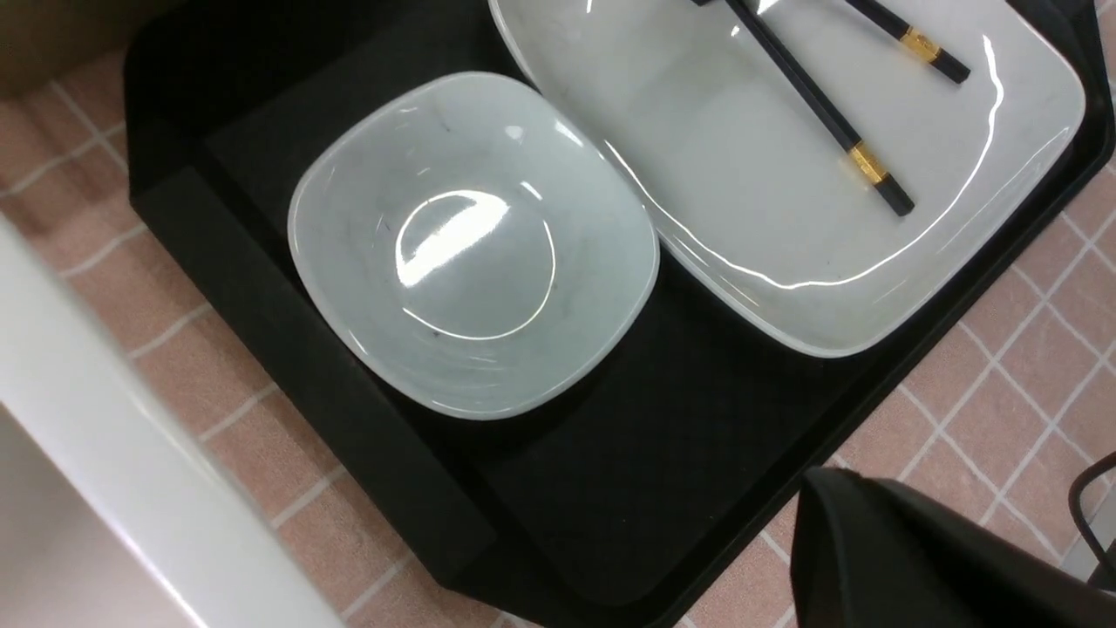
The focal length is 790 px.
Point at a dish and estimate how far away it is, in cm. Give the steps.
Position in the image: (471, 232)
Edges: (362, 122), (583, 375)
Apparent size = sqrt((583 - 362)^2 + (375 - 122)^2) = 336 px
Actual size ≈ 12.8 cm
Depth = focal length * actual size / apparent size = 790 * 12.8 / 336 = 30.1 cm
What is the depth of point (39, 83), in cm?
29.6
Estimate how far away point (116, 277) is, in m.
0.287
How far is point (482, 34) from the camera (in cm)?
34.9
